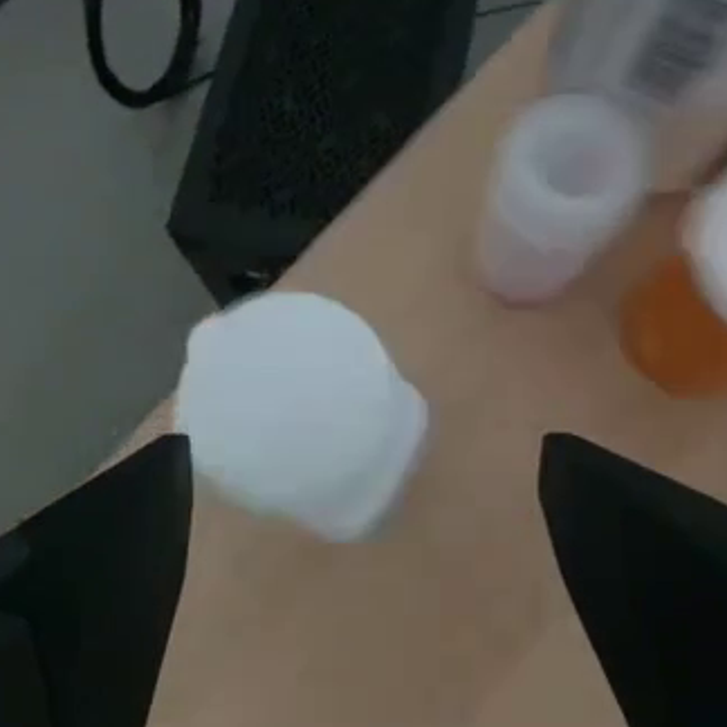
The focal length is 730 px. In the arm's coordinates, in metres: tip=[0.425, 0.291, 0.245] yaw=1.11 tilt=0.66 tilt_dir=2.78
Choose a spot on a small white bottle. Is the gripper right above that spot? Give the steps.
Small white bottle: pixel (297, 409)
Going straight down, the gripper lands at: (369, 479)
Gap right in the image ≈ -0.012 m
Gap up in the image ≈ 0.012 m
Image right, in the arm's axes = (cos(yaw), sin(yaw)) = (cos(1.11), sin(1.11)) = (0.445, 0.896)
Image up, in the arm's axes = (-sin(yaw), cos(yaw)) = (-0.896, 0.445)
Move = gap right × image right + gap up × image up = -0.012 × (0.445, 0.896) + 0.012 × (-0.896, 0.445) = (-0.016, -0.005) m
Target = tip + move = (0.425, 0.291) + (-0.016, -0.005) = (0.409, 0.286) m
Distance to move = √((-0.016)² + (-0.005)²) = 0.017 m
Lined up (within 0.02 m)? 0.017 < 0.02, so yes
